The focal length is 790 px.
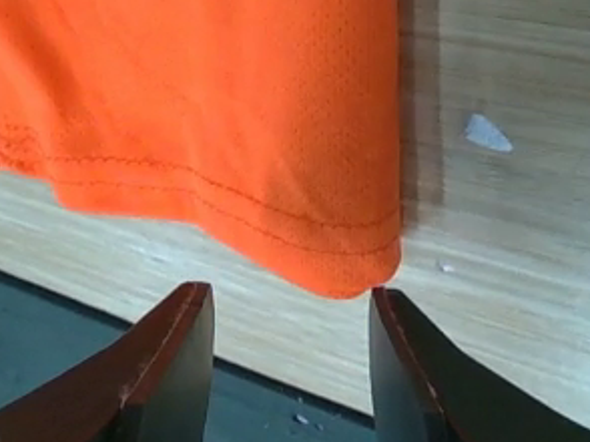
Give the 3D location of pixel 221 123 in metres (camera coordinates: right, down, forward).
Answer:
(-0.015, -0.021, 0.166)

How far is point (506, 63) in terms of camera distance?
0.439 ft

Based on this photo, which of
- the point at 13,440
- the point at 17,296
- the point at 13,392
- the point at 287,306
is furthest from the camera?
the point at 13,392

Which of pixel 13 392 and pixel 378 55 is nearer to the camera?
pixel 378 55

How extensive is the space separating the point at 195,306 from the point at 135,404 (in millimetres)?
40

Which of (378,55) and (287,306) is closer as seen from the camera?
(378,55)

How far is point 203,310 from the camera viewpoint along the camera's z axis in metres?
0.129

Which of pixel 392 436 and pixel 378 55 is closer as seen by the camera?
pixel 392 436

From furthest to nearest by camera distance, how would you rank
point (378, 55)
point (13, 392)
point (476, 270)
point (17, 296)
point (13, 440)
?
1. point (13, 392)
2. point (17, 296)
3. point (476, 270)
4. point (378, 55)
5. point (13, 440)

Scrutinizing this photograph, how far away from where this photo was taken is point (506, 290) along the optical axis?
0.165 meters

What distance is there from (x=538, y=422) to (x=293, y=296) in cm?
12.8

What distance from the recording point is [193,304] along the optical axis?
0.126m

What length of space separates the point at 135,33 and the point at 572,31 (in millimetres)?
95

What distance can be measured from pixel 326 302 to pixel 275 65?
0.250 feet

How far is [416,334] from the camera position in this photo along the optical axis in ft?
0.370

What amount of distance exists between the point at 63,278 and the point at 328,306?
0.108 meters

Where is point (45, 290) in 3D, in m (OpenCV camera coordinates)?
(-0.089, 0.025, 0.281)

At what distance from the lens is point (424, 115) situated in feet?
0.490

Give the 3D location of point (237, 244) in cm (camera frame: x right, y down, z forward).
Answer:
(-1.3, 0.5, 17.5)

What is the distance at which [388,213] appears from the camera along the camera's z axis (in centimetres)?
15.4

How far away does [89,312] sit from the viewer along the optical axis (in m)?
0.271

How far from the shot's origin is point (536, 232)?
152 mm
